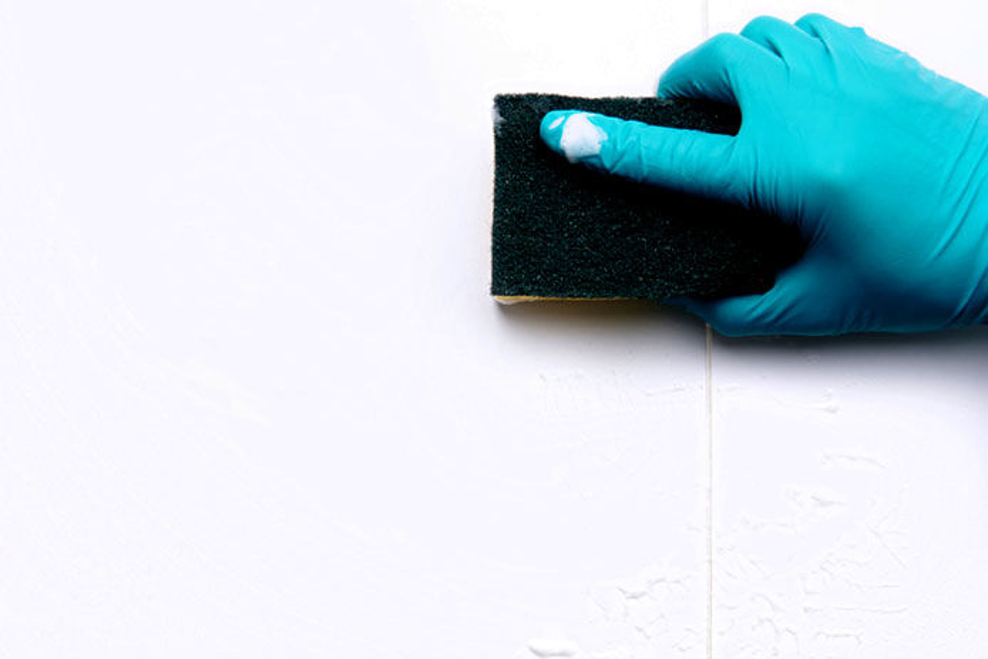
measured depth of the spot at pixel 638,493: 49.0 centimeters
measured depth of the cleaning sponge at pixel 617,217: 46.5 centimeters
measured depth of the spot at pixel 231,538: 48.2 centimeters
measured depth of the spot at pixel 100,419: 48.2 centimeters
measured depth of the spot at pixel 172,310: 48.4 centimeters
